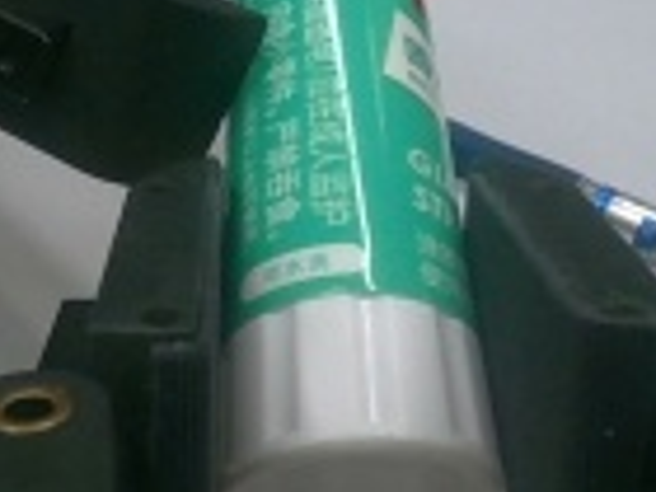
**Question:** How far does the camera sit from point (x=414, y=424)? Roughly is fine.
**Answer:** 71 millimetres

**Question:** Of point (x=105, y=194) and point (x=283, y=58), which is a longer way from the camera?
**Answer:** point (x=105, y=194)

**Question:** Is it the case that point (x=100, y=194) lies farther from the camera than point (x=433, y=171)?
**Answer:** yes

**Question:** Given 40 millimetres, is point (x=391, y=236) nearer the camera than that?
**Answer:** no

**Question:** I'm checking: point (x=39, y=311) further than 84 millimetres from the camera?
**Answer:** yes

